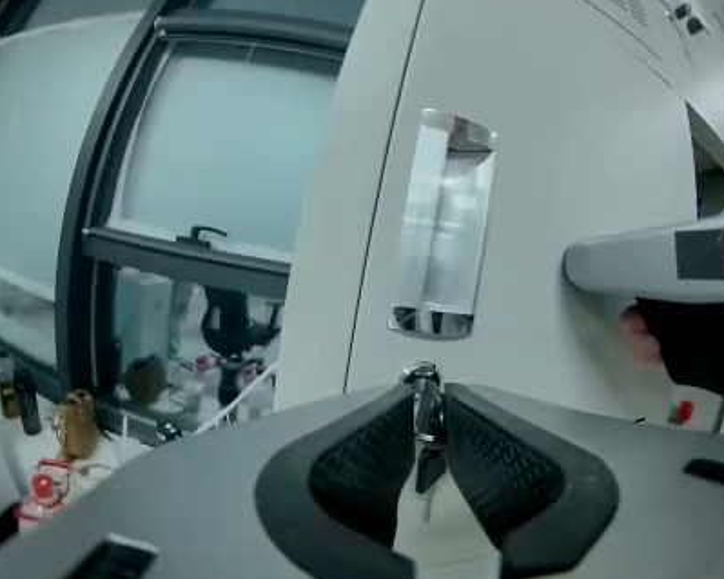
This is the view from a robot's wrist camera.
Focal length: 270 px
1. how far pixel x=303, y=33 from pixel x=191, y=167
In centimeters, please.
58 centimeters
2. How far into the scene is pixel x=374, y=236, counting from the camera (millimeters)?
119 millimeters.
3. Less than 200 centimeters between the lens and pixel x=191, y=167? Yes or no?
yes
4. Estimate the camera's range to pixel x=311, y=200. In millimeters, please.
Roughly 116 millimeters from the viewpoint.
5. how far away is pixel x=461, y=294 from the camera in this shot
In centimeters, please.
Roughly 12 centimeters from the viewpoint.
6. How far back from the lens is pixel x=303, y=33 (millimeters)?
707 millimeters, roughly.
